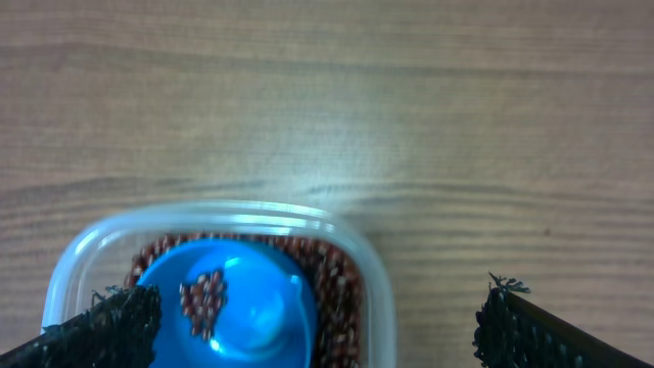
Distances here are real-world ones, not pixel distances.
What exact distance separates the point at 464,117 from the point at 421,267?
0.11 m

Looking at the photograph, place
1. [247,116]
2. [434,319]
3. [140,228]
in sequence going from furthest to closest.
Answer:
[247,116]
[434,319]
[140,228]

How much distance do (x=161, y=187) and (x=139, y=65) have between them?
0.09 metres

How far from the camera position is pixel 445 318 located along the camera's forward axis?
0.21m

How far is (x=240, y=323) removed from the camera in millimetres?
184

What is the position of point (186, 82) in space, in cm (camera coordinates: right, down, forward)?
(-9.9, -7.2, 23.7)

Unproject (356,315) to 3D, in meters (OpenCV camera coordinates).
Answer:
(0.017, 0.070, 0.173)

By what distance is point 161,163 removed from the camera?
23.1 centimetres

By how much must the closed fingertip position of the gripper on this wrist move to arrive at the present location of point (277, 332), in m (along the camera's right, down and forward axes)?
(-0.025, 0.046, 0.083)

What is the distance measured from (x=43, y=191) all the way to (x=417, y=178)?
26.1 centimetres

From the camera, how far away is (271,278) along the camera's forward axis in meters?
0.18

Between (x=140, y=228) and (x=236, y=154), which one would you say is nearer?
(x=140, y=228)

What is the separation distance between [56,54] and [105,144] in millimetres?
81

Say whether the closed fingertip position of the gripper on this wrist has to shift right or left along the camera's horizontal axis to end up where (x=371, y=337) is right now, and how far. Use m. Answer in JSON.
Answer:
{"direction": "right", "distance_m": 0.021}

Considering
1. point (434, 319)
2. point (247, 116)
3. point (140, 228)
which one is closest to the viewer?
point (140, 228)

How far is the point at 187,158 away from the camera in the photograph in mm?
231

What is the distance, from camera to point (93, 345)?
0.222ft

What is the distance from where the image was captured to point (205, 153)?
0.757 ft

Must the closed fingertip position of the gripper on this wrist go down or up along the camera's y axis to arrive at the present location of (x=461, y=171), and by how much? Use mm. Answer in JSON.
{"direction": "up", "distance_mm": 42}

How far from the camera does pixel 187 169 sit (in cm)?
23.0

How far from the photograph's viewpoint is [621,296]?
21.1 cm

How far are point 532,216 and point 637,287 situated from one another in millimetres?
77

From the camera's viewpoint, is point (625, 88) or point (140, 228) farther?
point (625, 88)

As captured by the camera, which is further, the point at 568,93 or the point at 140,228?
the point at 568,93

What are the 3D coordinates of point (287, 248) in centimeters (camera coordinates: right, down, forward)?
(-2.0, 3.6, 17.8)

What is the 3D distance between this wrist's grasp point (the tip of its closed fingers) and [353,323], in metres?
0.09

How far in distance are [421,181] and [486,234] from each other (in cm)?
5.5
